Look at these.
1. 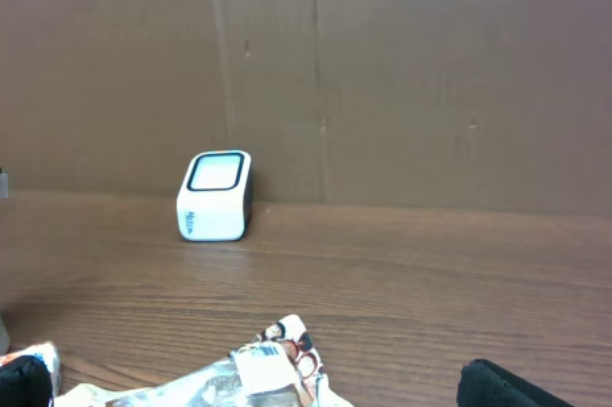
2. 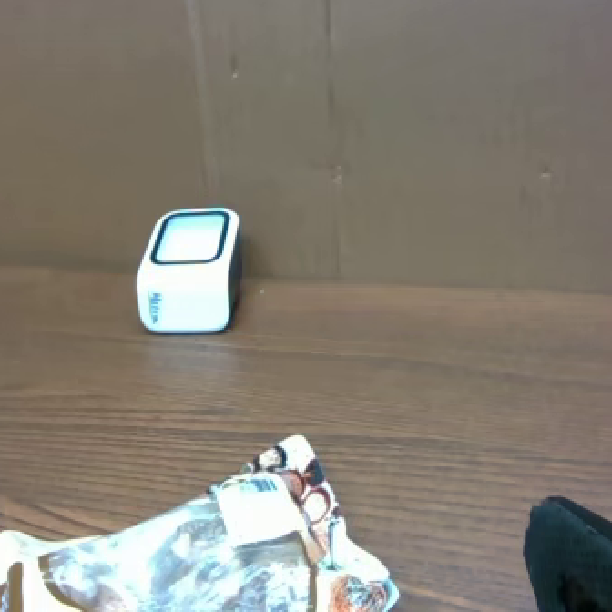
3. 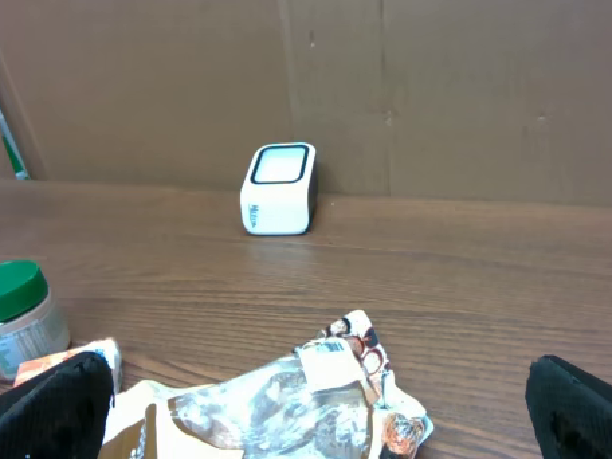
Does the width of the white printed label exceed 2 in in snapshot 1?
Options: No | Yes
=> No
